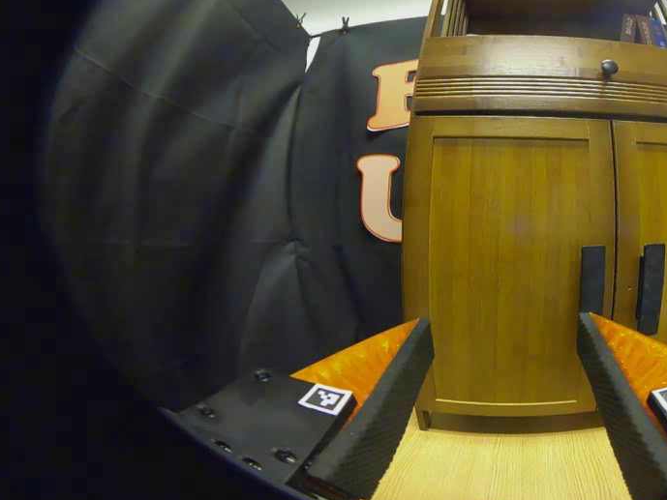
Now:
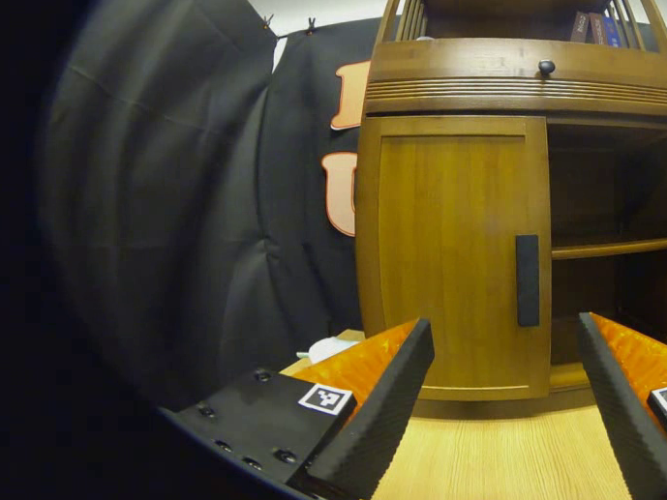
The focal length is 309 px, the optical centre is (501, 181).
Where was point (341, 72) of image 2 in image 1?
[378, 72]
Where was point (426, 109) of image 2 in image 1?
[481, 109]
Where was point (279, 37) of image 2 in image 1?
[311, 36]
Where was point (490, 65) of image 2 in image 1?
[549, 64]
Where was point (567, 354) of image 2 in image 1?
hidden
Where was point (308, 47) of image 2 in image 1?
[342, 47]
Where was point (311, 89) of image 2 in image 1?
[345, 89]
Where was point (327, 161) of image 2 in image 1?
[363, 162]
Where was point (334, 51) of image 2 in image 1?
[370, 51]
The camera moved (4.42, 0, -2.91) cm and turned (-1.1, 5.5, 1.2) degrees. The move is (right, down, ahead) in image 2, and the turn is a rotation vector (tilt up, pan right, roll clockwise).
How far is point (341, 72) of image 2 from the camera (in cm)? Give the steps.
In image 1: (378, 72)
Lens distortion: too large to triangulate
Depth by eye ≈ 100.7 cm
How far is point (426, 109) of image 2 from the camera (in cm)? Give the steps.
In image 1: (481, 109)
Lens distortion: too large to triangulate
Depth by eye ≈ 44.3 cm
